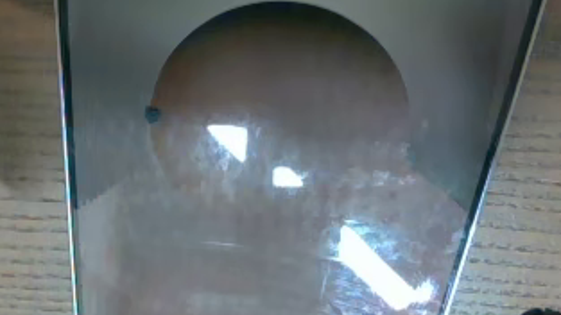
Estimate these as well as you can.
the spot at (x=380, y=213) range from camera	11.8cm
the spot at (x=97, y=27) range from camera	9.9cm
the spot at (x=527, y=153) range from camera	11.6cm
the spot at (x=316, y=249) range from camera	12.0cm
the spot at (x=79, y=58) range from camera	10.1cm
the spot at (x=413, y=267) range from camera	12.5cm
